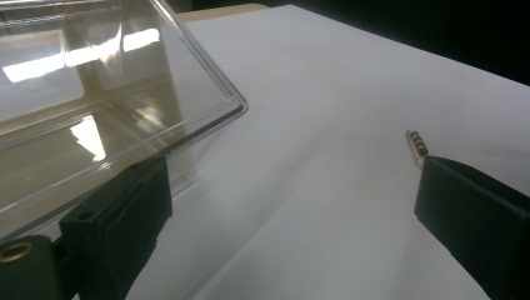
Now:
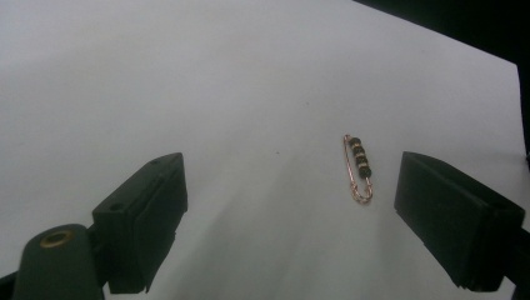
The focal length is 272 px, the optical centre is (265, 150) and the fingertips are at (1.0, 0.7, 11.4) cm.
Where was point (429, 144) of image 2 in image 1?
[471, 143]
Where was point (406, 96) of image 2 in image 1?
[452, 111]
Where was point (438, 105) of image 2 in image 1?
[477, 118]
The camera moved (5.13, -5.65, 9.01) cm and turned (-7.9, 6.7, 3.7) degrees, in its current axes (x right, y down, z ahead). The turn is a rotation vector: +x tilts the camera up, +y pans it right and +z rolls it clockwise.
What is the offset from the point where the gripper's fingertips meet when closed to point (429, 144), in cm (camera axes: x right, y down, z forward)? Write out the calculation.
In image 1: (471, 143)
Lens distortion: small
Corrected for the turn = (471, 143) rotated by (7.9, -6.7, -3.7) degrees = (426, 95)
Shift in y = 95 - 144 = -49 px
Pixels from centre = 95 - 150 = -55 px
Depth = (focal length * move down - pixels from centre * move ahead) / shift = (272 * (-5.65) - (-55) * 9.01) / (-49) = (-1536.8 - (-495.55)) / (-49) = -1041.25 / (-49) = 21.2 cm
Right of the camera = (x - centre x) * depth / focal length = (429 - 265) * 21.2 / 272 = 12.8 cm
Down from the camera = (y - centre y) * depth / focal length = (144 - 150) * 21.2 / 272 = -0.5 cm
From the fingertips = (right, down, depth) - fingertips = (12.8, -0.5, 21.2) - (1.0, 0.7, 11.4) = (11.8, -1.2, 9.8) cm
Would closing now pinch that exact spot? no
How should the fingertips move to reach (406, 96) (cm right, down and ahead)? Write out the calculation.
In image 1: (452, 111)
Lens distortion: small
Corrected for the turn = (452, 111) rotated by (7.9, -6.7, -3.7) degrees = (409, 65)
Shift in y = 65 - 96 = -31 px
Pixels from centre = 65 - 150 = -85 px
Depth = (focal length * move down - pixels from centre * move ahead) / shift = (272 * (-5.65) - (-85) * 9.01) / (-31) = (-1536.8 - (-765.85)) / (-31) = -770.95 / (-31) = 24.9 cm
Right of the camera: about 13.0 cm
Down from the camera: about -4.9 cm
From the fingertips = (right, down, depth) - fingertips = (13.0, -4.9, 24.9) - (1.0, 0.7, 11.4) = (12.0, -5.6, 13.5) cm
Would closing now pinch that exact spot? no
